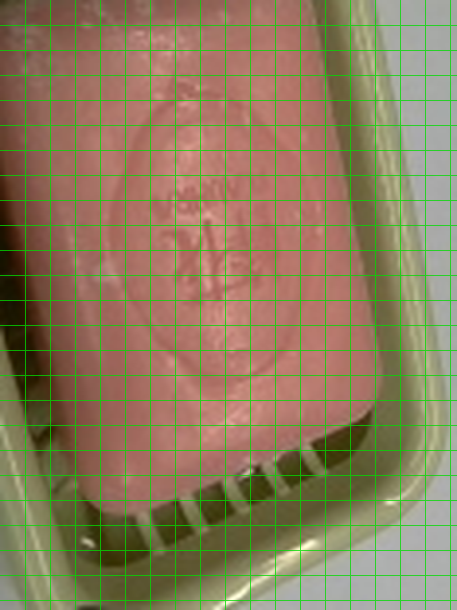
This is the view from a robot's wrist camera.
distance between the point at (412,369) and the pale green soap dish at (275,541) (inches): 1.6
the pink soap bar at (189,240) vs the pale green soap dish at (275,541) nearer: pink soap bar
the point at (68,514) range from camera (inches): 5.8
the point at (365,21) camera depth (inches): 5.7
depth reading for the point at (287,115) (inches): 5.0
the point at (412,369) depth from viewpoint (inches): 6.4
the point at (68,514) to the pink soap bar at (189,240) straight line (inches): 2.1
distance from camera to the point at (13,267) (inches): 5.0
